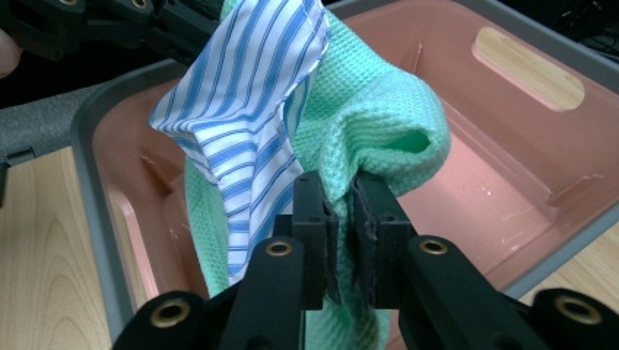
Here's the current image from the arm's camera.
Which object has the greater depth, the green cloth at x=380, y=123 or the striped cloth at x=250, y=110? Reply in plain English.
Answer: Seen from the camera, of the green cloth at x=380, y=123 and the striped cloth at x=250, y=110 the further one is the striped cloth.
Check whether the surface at x=332, y=320 lies at a greater depth than the surface at x=118, y=123. Yes or no?
Answer: No.
Can you tell how far the surface at x=584, y=175 is from the camera? No need to be exact. Reply in plain English.
Answer: The surface at x=584, y=175 is at a depth of 200 millimetres.
Determine the additional camera distance of the surface at x=178, y=271 over the surface at x=126, y=239. No need to be exact. Reply in plain English.
Answer: Seen from the camera, the surface at x=178, y=271 lies further off than the surface at x=126, y=239 by about 47 millimetres.
